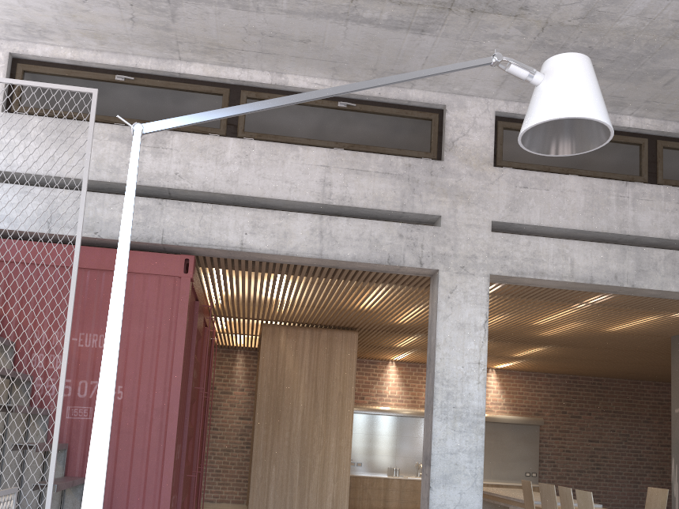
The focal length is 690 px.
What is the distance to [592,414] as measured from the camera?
14947mm

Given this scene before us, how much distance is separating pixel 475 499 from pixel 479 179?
126 inches

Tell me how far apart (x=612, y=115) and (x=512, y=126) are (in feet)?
3.58

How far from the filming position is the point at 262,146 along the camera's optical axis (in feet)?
23.1

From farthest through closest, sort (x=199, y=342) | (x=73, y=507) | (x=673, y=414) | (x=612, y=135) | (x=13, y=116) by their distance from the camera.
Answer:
(x=673, y=414)
(x=199, y=342)
(x=13, y=116)
(x=73, y=507)
(x=612, y=135)

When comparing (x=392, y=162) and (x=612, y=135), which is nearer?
(x=612, y=135)

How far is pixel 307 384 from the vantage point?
34.0 feet

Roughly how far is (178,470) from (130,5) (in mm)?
4430

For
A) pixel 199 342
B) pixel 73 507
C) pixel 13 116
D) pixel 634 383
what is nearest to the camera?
pixel 73 507

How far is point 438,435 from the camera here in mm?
6540

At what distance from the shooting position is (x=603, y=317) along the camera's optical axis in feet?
29.0

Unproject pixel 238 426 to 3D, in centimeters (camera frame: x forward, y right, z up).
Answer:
(1388, -208, -351)

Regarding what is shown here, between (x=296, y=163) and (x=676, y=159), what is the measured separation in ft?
13.6

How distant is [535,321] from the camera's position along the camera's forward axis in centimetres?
933

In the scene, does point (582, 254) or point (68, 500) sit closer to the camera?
point (68, 500)

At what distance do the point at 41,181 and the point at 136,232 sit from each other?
3.60 ft

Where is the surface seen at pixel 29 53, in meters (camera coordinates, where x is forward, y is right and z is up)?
(6.97, -2.99, 1.92)

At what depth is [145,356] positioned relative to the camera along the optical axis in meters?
6.49

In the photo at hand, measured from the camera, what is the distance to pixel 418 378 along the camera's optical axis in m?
14.6

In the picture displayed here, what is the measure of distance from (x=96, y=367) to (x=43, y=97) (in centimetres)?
270

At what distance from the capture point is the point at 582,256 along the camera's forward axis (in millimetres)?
7206

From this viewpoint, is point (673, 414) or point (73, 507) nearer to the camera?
point (73, 507)

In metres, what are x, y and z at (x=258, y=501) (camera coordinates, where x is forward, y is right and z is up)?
(9.82, -1.19, -3.62)
